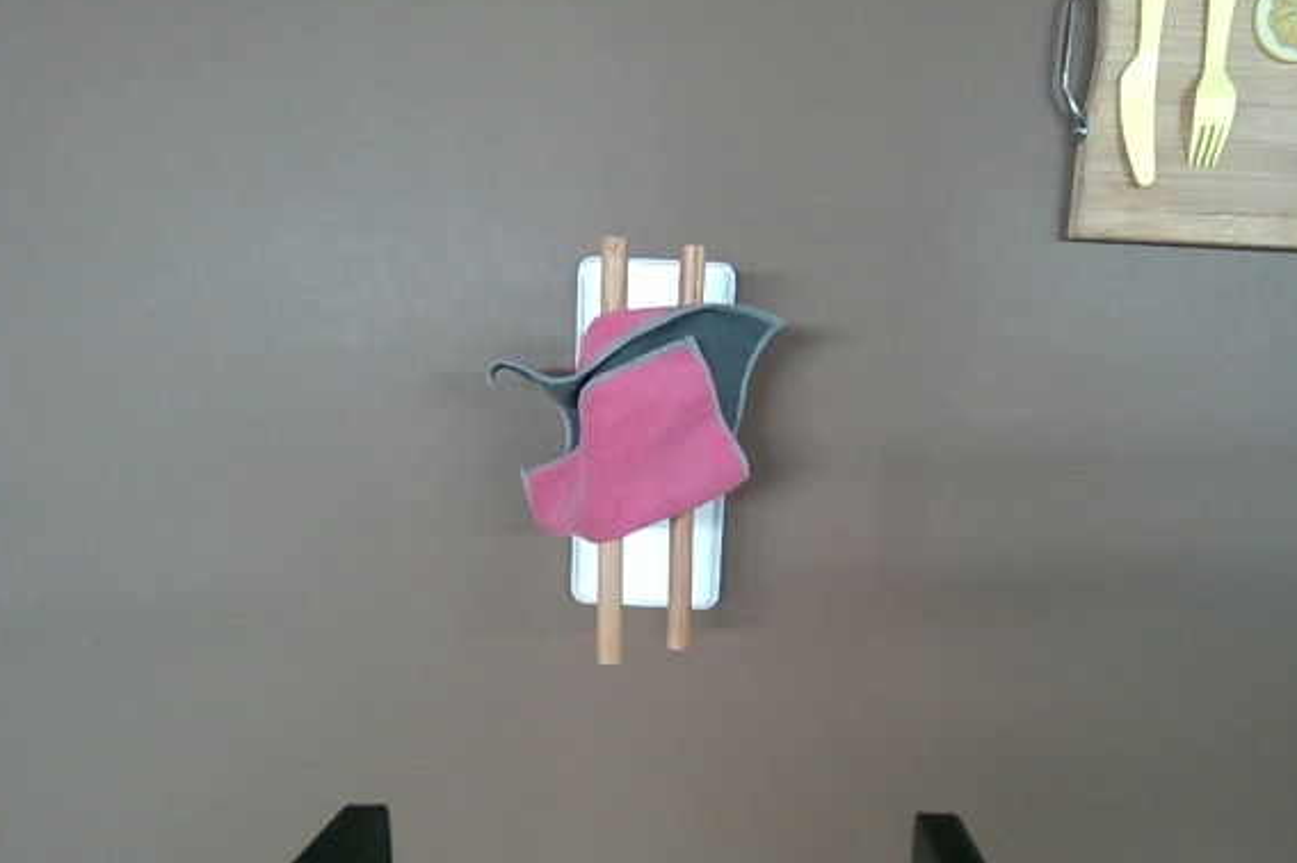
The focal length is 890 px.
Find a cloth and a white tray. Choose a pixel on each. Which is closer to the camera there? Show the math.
Cloth: pixel (649, 402), depth ≈ 49.6 cm
White tray: pixel (649, 277), depth ≈ 59.8 cm
Comparison: 49.6 < 59.8
Closer to the camera: cloth
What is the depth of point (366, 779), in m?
0.672
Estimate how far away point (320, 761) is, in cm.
66.9
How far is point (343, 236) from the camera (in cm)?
59.7
